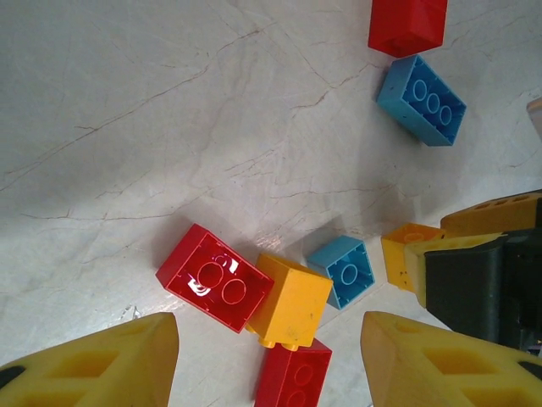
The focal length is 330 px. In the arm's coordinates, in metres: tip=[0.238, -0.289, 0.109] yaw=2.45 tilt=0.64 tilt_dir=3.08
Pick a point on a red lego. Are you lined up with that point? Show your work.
Red lego: at (204, 271)
Where the gripper would land if lowered vertically: (190, 269)
Offset right in the picture ≈ 0.008 m
Offset up in the picture ≈ -0.001 m
Picture right, in the arm's axes = (cos(yaw), sin(yaw)) = (cos(2.45), sin(2.45)) = (-0.770, 0.638)
Picture up, in the arm's axes = (-sin(yaw), cos(yaw)) = (-0.638, -0.770)
Move = offset right × picture right + offset up × picture up = 0.008 × (-0.770, 0.638) + (-0.001) × (-0.638, -0.770) = (-0.006, 0.006) m
Target = tip + move = (0.238, -0.289) + (-0.006, 0.006) = (0.232, -0.283) m
Distance to move = √((-0.006)² + 0.006²) = 0.008 m
Lined up (within 0.02 m)? 0.008 < 0.02, so yes
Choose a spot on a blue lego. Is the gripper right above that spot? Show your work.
Blue lego: at (415, 95)
Where the gripper would land if lowered vertically: (190, 269)
Offset right in the picture ≈ 0.154 m
Offset up in the picture ≈ 0.094 m
Picture right, in the arm's axes = (cos(yaw), sin(yaw)) = (cos(2.45), sin(2.45)) = (-0.770, 0.638)
Picture up, in the arm's axes = (-sin(yaw), cos(yaw)) = (-0.638, -0.770)
Move = offset right × picture right + offset up × picture up = 0.154 × (-0.770, 0.638) + 0.094 × (-0.638, -0.770) = (-0.179, 0.026) m
Target = tip + move = (0.238, -0.289) + (-0.179, 0.026) = (0.059, -0.263) m
Distance to move = √((-0.179)² + 0.026²) = 0.181 m
Lined up (within 0.02 m)? 0.181 ≥ 0.02, so no
